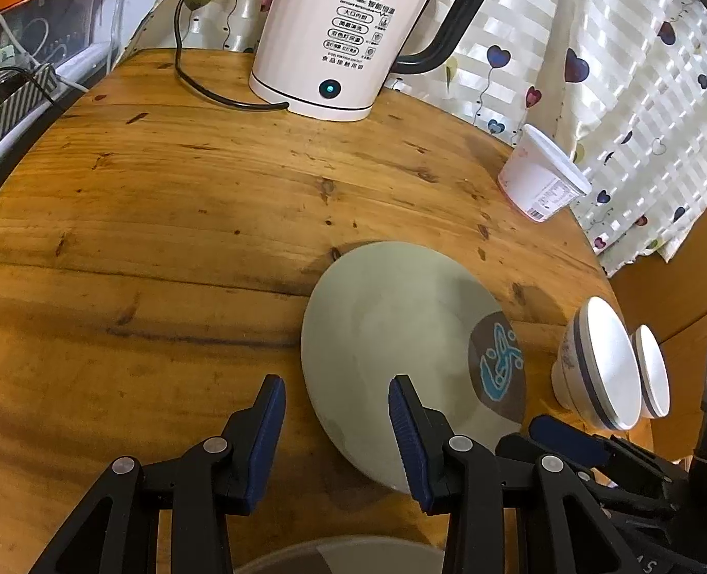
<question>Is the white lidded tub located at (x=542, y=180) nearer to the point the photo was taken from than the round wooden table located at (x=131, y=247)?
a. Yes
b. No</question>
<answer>b.</answer>
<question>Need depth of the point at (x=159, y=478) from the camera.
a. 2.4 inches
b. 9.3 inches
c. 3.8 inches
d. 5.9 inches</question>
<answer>a.</answer>
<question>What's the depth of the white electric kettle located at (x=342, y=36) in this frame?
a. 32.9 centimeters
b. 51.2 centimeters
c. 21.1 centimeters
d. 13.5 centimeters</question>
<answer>c.</answer>
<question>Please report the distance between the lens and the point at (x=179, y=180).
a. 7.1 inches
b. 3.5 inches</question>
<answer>a.</answer>
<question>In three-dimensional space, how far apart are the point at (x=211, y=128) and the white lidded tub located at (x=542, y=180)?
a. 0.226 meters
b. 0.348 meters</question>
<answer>b.</answer>
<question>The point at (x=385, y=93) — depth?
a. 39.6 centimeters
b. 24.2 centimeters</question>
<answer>a.</answer>
